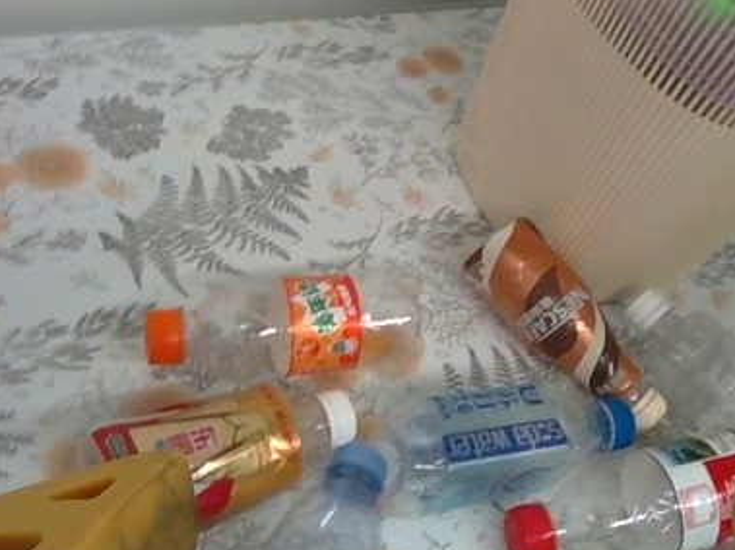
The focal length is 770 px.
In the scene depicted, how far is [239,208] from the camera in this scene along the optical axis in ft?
1.770

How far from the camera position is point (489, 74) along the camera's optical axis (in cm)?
56.1

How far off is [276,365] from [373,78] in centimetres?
31.2

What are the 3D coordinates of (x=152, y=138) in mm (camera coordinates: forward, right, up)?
(554, -152, 98)

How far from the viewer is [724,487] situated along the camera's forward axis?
1.395 feet

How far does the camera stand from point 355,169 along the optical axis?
591 millimetres

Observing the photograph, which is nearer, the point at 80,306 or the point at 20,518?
the point at 20,518

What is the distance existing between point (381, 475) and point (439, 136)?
315 millimetres

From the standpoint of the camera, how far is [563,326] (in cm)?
49.2

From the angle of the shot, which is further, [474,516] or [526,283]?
[526,283]

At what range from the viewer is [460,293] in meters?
0.546

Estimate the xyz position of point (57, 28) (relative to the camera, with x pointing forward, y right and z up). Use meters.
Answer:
(0.642, -0.256, 0.205)

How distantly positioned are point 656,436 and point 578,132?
210 millimetres

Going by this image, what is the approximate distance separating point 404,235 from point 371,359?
0.362ft

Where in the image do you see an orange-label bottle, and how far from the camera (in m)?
[293, 324], 0.429 m

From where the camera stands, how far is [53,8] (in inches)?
24.64

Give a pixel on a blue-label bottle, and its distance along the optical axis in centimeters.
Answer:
(487, 440), 41.6 centimeters

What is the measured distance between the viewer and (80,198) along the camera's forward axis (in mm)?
509

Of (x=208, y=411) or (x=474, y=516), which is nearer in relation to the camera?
(x=208, y=411)
